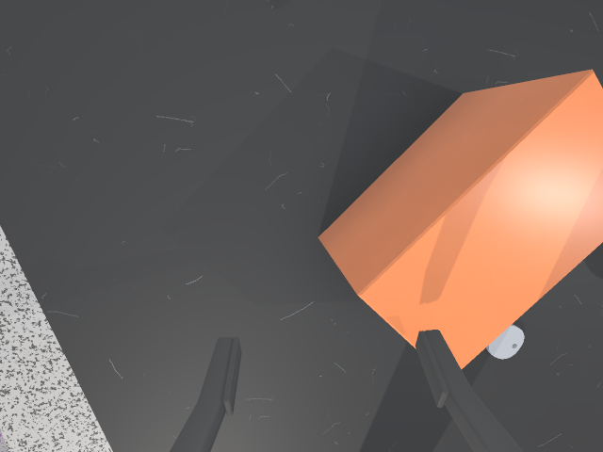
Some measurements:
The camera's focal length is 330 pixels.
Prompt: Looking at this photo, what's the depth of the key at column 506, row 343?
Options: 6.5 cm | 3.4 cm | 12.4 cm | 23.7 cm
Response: 23.7 cm

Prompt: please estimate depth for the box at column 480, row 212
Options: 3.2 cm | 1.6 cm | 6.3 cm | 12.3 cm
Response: 12.3 cm

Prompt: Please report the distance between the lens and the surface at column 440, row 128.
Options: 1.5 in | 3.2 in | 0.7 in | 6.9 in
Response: 6.9 in

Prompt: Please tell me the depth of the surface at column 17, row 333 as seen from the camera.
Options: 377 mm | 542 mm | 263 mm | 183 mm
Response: 183 mm

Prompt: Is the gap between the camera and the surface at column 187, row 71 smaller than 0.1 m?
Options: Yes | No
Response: No

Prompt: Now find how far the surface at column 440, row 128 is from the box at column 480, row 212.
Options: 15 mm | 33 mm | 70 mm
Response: 70 mm

